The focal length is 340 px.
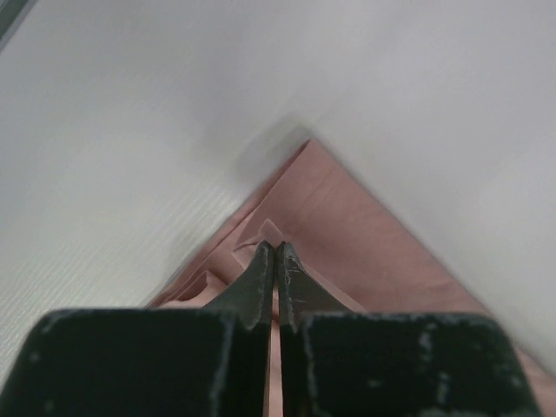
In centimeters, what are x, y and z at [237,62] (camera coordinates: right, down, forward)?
(-2.3, -8.0, 18.4)

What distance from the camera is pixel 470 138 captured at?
19.8 cm

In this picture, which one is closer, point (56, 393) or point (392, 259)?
point (56, 393)

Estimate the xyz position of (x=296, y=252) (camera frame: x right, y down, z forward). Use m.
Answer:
(0.011, 0.026, 0.204)

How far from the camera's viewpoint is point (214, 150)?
0.640ft

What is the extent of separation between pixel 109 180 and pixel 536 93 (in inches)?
9.90

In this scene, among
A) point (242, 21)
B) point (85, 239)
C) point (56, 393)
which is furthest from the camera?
point (85, 239)

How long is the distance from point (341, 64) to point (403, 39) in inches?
1.41

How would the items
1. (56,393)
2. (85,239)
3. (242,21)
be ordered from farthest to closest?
(85,239), (242,21), (56,393)

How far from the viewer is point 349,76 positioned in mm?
188

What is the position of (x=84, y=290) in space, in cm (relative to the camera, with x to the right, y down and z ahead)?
(-12.4, 5.2, 21.5)

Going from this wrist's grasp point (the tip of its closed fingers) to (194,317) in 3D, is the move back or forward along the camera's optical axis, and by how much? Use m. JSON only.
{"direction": "back", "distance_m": 0.115}

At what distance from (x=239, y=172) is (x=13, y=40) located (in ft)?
0.446

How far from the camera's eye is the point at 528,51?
0.187 meters

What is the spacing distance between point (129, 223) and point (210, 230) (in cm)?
4.9

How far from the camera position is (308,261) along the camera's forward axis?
0.680 feet

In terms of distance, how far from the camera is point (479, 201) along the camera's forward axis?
0.209 metres

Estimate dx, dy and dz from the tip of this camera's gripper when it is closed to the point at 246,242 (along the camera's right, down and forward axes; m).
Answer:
(-0.017, 0.001, 0.048)

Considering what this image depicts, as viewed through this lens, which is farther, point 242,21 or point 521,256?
point 521,256

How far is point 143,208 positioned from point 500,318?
0.248 m

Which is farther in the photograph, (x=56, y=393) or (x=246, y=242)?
(x=246, y=242)

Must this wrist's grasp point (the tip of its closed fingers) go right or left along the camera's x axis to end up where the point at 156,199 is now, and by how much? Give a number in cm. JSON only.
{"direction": "left", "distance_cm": 7.1}

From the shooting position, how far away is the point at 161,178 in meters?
0.198

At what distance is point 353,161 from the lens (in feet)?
0.653

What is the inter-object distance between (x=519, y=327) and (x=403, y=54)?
20.1 centimetres

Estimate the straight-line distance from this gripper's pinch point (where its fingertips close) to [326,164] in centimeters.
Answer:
6.9

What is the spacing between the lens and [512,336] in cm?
23.6
